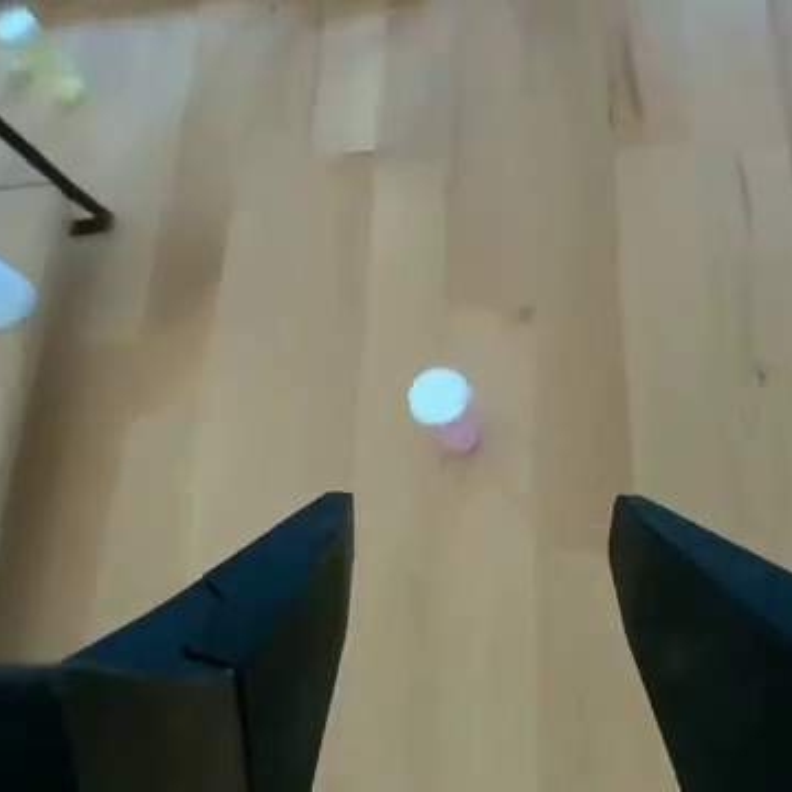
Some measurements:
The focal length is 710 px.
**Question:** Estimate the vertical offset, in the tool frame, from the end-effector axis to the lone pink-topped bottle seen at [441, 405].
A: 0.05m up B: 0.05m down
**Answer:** B

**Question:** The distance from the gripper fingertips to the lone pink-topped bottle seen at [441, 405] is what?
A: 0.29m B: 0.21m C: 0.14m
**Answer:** B

